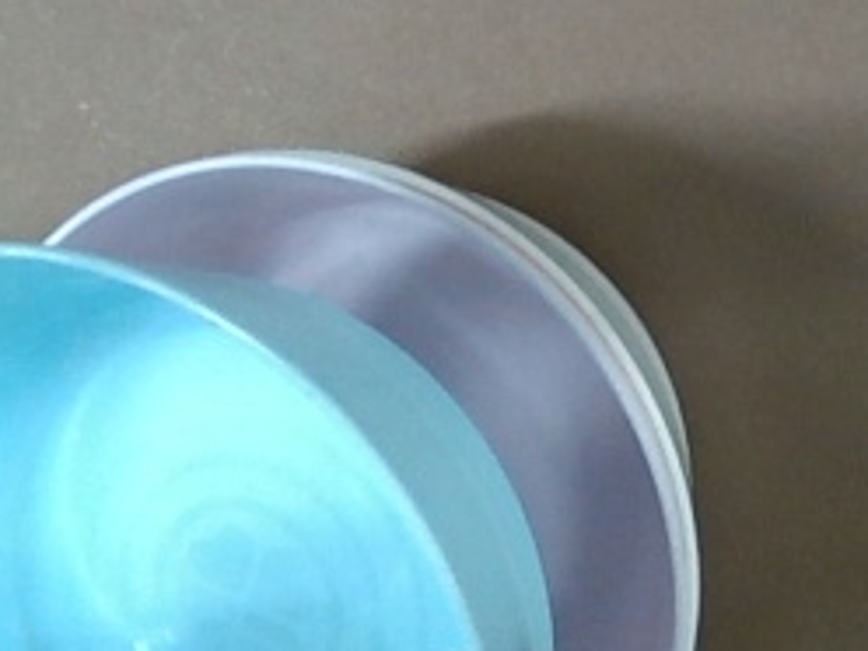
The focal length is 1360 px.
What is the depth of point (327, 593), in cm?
19.1
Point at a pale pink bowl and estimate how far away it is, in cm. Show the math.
Pixel: (477, 358)
Opposite edges: (225, 158), (698, 625)
Size in pixels = sqrt((698 - 225)**2 + (625 - 158)**2) = 665 px
True size ~ 10.0 cm
Distance from the camera = focal length * true size / size in pixels = 1360 * 10.0 / 665 = 20.5 cm
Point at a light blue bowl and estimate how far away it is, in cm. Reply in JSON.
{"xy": [54, 568], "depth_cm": 19.4}
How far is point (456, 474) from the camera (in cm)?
15.9
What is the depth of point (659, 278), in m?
0.23
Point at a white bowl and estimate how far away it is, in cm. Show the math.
Pixel: (677, 488)
Opposite edges: (225, 158), (698, 625)
Size in pixels = sqrt((698 - 225)**2 + (625 - 158)**2) = 665 px
True size ~ 10.0 cm
Distance from the camera = focal length * true size / size in pixels = 1360 * 10.0 / 665 = 20.5 cm
